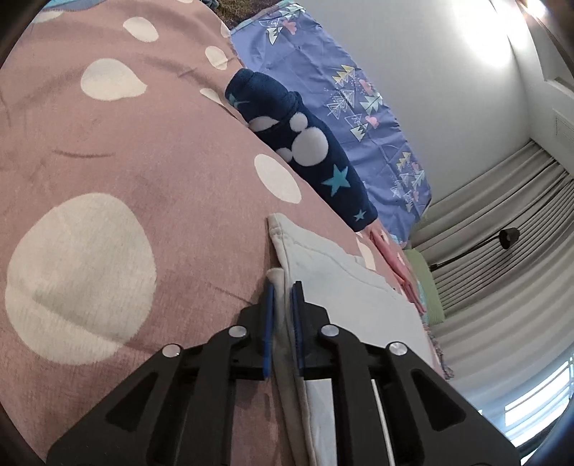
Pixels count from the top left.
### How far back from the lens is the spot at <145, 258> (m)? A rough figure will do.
0.08 meters.

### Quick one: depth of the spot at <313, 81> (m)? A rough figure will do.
0.76 meters.

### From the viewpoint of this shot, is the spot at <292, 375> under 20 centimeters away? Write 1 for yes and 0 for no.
1

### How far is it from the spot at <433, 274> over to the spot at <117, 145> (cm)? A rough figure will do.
171 centimeters.

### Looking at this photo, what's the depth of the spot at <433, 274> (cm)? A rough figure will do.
131 centimeters.

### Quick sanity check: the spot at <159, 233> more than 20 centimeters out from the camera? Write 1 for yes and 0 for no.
0

